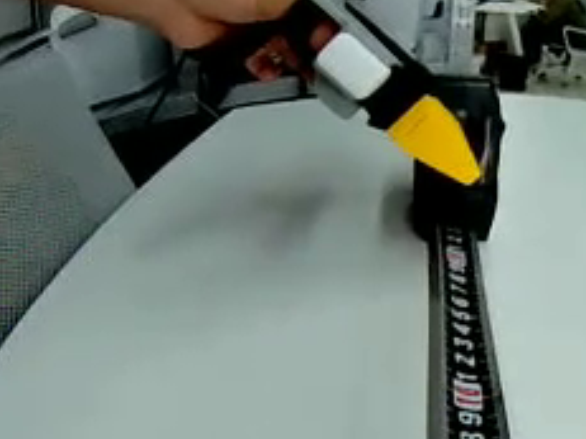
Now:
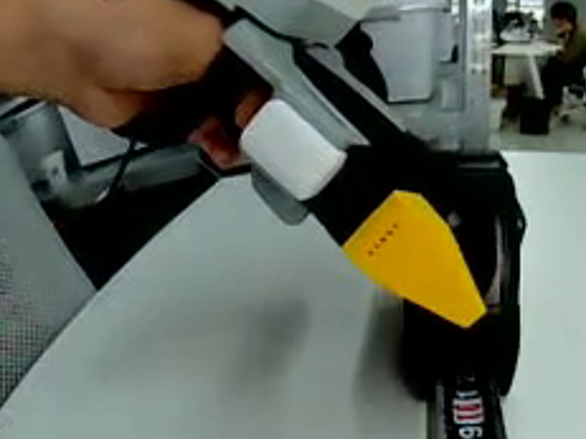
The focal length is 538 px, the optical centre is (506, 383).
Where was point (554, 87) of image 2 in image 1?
[533, 45]
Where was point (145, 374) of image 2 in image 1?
[199, 237]
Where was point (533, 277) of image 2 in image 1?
[508, 179]
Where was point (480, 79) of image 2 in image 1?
[465, 33]
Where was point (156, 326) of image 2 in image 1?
[201, 208]
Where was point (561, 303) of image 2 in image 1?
[529, 195]
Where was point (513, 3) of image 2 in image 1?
out of view
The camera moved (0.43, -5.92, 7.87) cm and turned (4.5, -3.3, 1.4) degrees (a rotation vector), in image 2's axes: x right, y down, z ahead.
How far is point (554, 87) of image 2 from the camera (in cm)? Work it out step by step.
Match in image 1: (533, 45)
Lens distortion: too large to triangulate
Estimated depth ≈ 409.9 cm
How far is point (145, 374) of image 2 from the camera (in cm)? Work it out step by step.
Match in image 1: (199, 237)
Lens distortion: too large to triangulate
Estimated depth ≈ 22.7 cm
